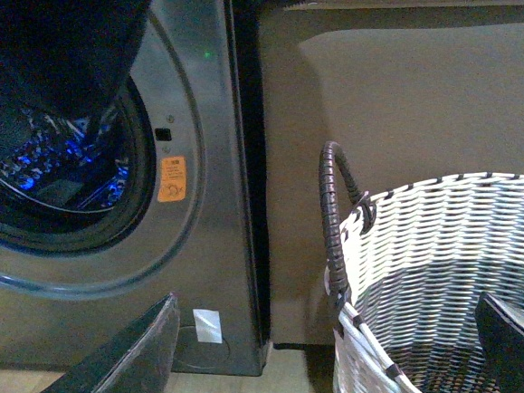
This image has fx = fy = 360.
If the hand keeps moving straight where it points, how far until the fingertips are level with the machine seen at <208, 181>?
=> Still 34.0 centimetres.
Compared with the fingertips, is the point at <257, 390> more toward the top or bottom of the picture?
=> The point at <257, 390> is nearer the bottom of the picture than the fingertips.
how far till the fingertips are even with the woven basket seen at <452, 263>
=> The woven basket seen at <452, 263>: 31.1 centimetres.
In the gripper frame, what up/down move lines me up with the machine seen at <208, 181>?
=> Move the gripper 11.3 centimetres down.
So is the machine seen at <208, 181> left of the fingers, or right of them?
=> Left, judging by the image.
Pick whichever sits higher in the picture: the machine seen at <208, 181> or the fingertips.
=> The machine seen at <208, 181> is higher in the picture.
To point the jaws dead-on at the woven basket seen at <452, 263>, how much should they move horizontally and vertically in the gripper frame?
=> Move 20.8 centimetres right and 21.8 centimetres down.
